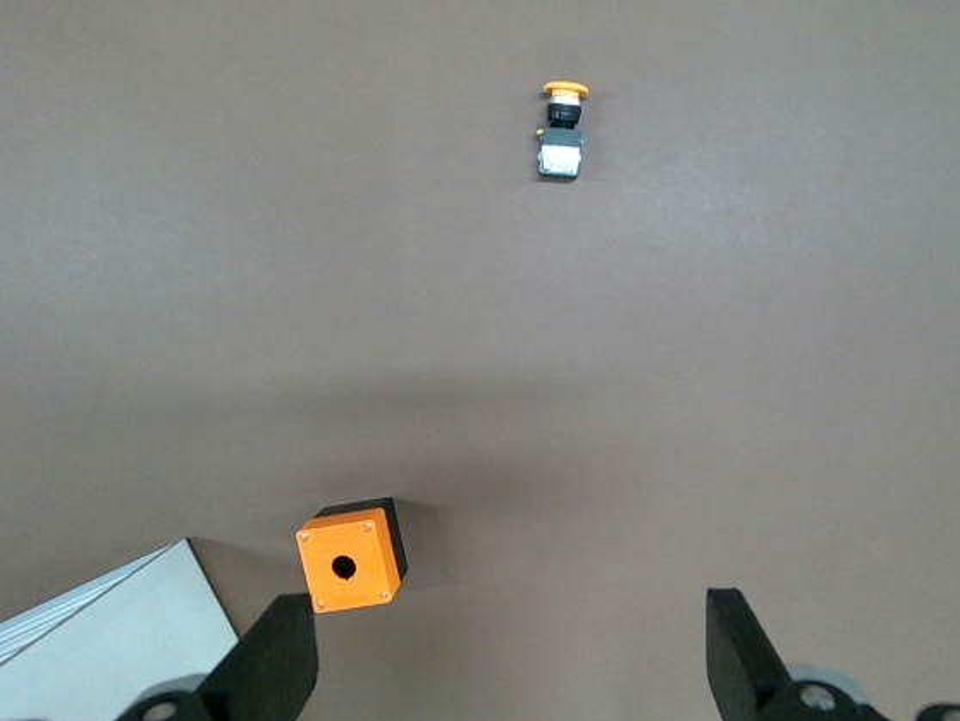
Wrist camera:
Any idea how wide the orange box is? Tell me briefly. Somewhere near 8.6 centimetres.
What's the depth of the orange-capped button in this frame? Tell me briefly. Depth: 56.5 centimetres.
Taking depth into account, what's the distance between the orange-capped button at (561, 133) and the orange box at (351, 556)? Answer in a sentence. That's roughly 41.0 centimetres.
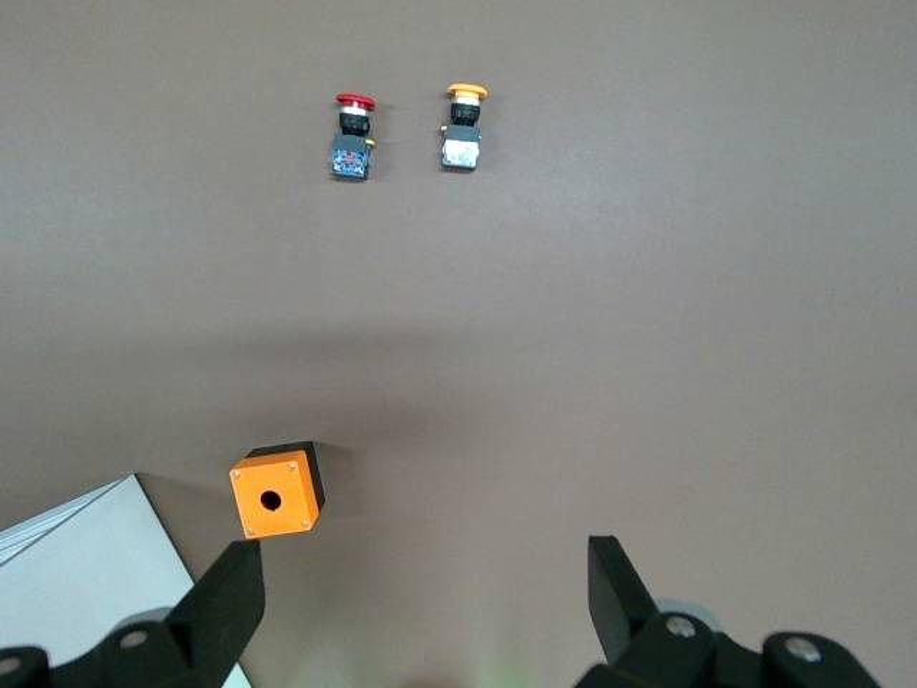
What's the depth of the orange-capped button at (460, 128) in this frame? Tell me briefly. Depth: 54.0 centimetres.
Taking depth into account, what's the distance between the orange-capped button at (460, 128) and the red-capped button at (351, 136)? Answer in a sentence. That's roughly 10.8 centimetres.
